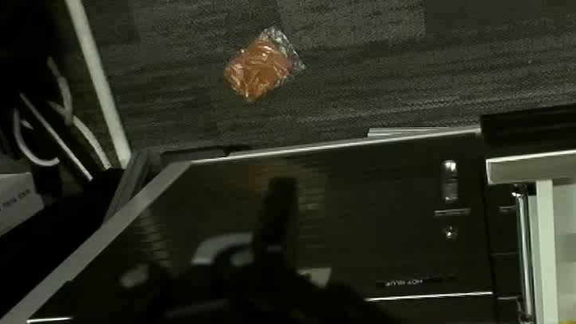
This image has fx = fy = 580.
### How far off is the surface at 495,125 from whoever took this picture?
0.41 m

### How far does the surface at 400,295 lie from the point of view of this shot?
0.68 m

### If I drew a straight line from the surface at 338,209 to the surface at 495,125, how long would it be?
0.56 m

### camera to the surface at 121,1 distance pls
1.38 m

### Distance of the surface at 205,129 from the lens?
1.44 m

